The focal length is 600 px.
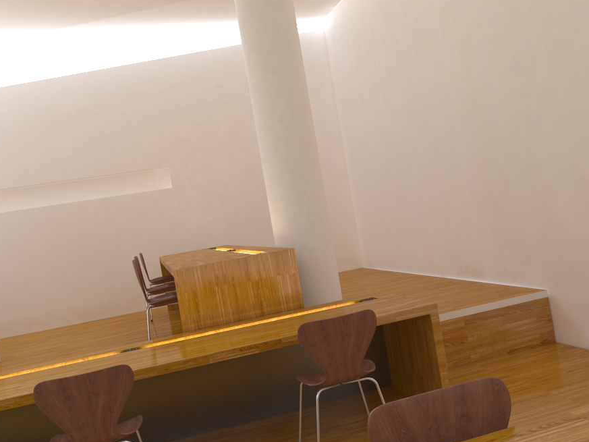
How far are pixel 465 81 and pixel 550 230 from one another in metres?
1.44

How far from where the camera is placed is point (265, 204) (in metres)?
7.47

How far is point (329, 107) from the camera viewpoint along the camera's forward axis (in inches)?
304

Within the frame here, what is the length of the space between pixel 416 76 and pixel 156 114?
3228 millimetres

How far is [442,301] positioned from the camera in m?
4.42

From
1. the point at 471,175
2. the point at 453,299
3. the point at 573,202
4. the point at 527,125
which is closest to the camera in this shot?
the point at 573,202

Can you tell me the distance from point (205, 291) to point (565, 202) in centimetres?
239

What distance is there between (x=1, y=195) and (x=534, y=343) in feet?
19.3

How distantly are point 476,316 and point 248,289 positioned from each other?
1.58m

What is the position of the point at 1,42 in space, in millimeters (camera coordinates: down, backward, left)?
(-1972, -6657, 3235)

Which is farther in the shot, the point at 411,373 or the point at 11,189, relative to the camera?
the point at 11,189

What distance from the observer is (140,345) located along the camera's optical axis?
3.41 metres

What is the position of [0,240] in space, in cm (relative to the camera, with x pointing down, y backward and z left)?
(22, -672, 328)

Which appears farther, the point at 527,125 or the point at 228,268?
the point at 527,125

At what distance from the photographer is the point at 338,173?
25.3ft

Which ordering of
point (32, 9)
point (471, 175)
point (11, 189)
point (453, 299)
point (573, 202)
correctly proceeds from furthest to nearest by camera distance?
point (11, 189) → point (32, 9) → point (471, 175) → point (453, 299) → point (573, 202)

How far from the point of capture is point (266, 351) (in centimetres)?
366

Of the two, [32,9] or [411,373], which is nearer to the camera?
[411,373]

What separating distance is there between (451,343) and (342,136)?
4207 millimetres

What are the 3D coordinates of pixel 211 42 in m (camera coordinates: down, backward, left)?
(-2.23, -7.49, 1.04)

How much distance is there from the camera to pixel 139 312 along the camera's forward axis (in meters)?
7.00

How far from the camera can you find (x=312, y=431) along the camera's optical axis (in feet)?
10.8

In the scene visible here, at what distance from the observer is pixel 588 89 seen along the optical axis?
11.6ft
